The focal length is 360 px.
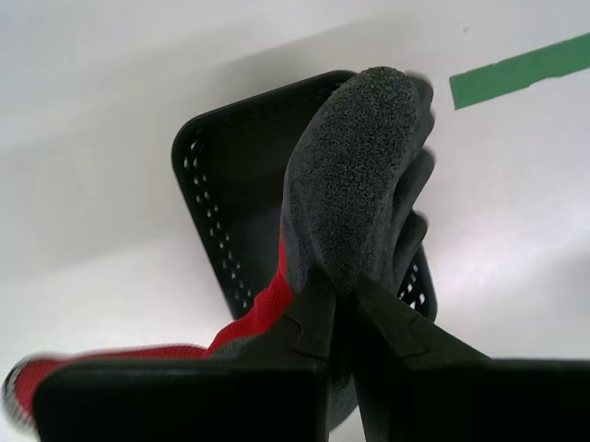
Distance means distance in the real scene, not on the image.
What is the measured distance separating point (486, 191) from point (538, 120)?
2.66 inches

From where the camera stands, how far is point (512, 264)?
301 millimetres

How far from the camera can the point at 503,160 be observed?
0.938ft

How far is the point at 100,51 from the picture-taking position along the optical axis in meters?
0.26

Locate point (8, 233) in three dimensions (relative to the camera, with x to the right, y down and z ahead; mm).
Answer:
(-223, 9, 276)

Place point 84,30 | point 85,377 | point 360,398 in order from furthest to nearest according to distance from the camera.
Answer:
point 84,30 > point 360,398 > point 85,377

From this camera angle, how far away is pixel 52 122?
0.867ft

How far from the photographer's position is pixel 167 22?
0.842ft

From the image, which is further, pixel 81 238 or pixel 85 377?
pixel 81 238

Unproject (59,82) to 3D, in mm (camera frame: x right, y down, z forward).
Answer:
(-173, -102, 260)

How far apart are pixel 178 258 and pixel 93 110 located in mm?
126

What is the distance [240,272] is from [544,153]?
0.26 m

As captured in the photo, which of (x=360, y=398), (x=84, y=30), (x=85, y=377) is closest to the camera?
(x=85, y=377)

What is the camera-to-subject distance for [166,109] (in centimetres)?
26.6

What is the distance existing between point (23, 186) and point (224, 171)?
15.3cm

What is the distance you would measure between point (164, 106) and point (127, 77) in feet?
0.11

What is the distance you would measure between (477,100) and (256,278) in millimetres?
221

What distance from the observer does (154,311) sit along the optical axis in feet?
0.95

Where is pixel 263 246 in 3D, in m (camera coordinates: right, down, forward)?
(-0.026, 0.019, 0.283)

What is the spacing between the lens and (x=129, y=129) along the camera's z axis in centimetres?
26.7

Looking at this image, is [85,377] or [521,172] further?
[521,172]

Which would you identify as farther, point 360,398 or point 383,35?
point 383,35

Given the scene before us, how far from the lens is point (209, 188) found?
10.62 inches
